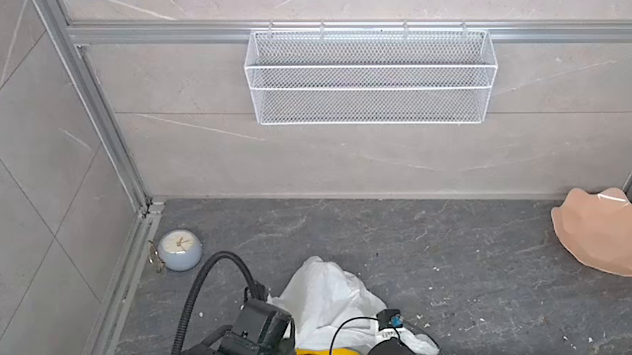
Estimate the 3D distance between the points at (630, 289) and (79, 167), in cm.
115.9
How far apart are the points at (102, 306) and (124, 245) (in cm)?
16.9
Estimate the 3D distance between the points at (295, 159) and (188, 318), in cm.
67.5
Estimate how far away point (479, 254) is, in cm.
112.2
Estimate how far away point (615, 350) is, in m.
0.98
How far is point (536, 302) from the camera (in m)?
1.04
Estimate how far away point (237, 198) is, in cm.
124.9
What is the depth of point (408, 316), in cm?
102.5
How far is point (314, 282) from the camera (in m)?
0.88
